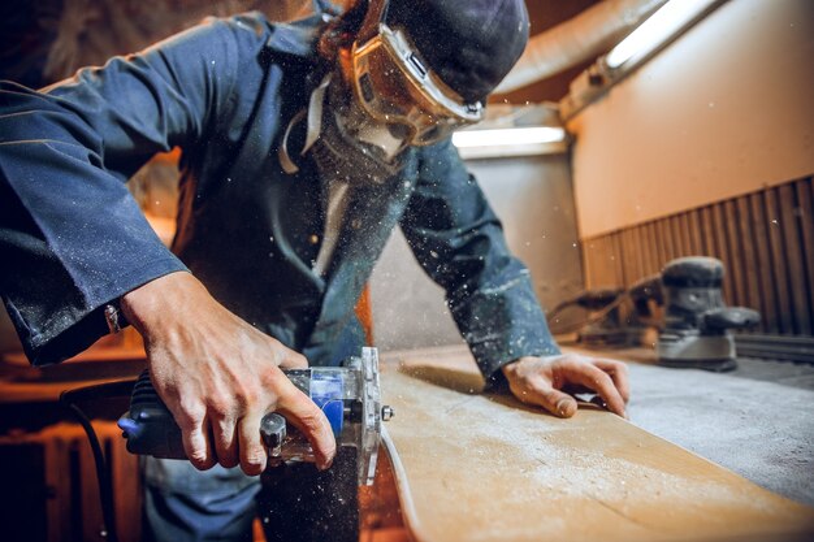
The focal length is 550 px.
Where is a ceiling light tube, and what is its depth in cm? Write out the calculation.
Pixel: (509, 137)
Endpoints: (453, 139), (564, 134)
Size in pixels = sqrt((564 - 453)^2 + (139 - 134)^2) = 111 px
Actual size ≈ 50.0 cm
Distance from the camera = focal length * actual size / size in pixels = 550 * 50.0 / 111 = 247.7 cm
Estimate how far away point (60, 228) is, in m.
0.849
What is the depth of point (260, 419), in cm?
81.6
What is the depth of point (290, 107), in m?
1.148
